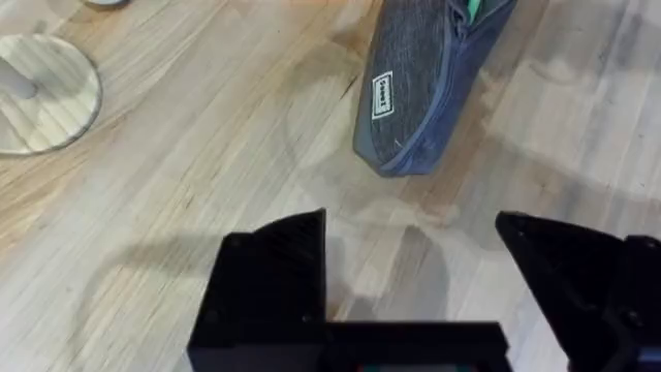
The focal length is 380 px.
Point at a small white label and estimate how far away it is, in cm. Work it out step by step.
Position in the image: (381, 93)
Endpoints: (383, 73), (383, 117)
Size in pixels = 117 - 73 = 44 px
Real size ≈ 3.8 cm
Depth = focal length · real size / size in pixels = 380 · 3.8 / 44 = 32.8 cm
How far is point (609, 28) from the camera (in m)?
0.436
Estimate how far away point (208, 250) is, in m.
0.294
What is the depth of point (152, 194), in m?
0.296
